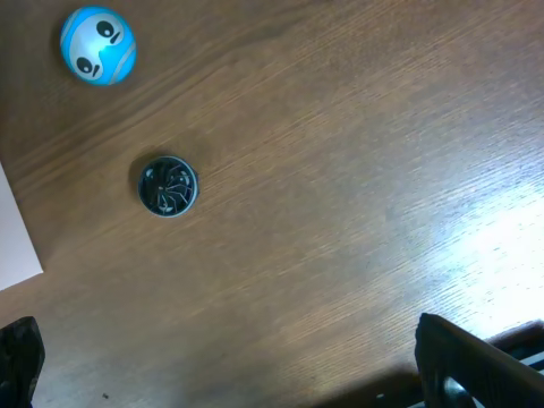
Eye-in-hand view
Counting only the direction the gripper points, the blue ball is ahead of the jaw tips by 23.1 cm.
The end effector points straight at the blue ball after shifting 9.3 cm left and 7.0 cm up.
